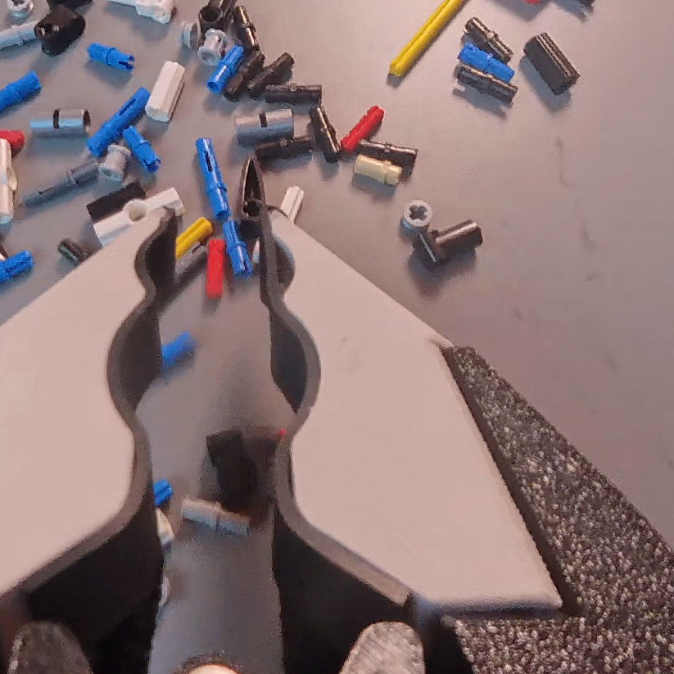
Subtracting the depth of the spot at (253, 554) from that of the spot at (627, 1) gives 0.045 m.
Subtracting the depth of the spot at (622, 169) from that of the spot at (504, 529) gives -0.107 m.
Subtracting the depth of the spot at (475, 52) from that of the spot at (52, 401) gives -0.103 m.
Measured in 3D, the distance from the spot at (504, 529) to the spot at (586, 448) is 0.096 m.
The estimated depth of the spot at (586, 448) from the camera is 0.164 m.
